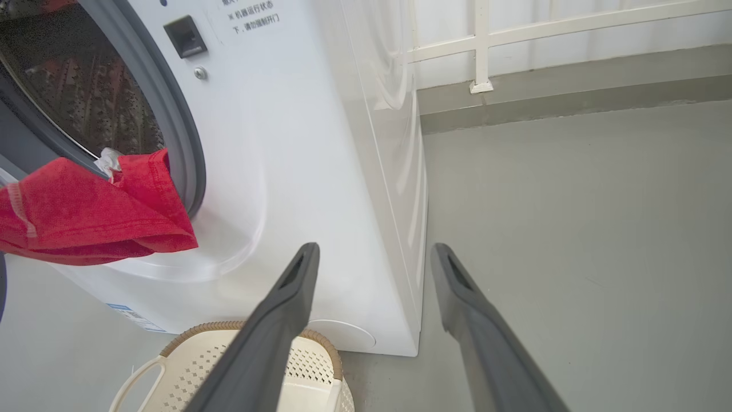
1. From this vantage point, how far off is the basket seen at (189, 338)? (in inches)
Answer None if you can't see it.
16.2 in
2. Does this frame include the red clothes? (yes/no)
Yes
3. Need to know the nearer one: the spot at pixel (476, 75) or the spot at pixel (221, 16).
The spot at pixel (221, 16)
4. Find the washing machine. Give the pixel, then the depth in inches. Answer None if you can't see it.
(321, 171), 8.3 in
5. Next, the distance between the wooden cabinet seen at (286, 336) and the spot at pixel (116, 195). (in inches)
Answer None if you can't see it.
None
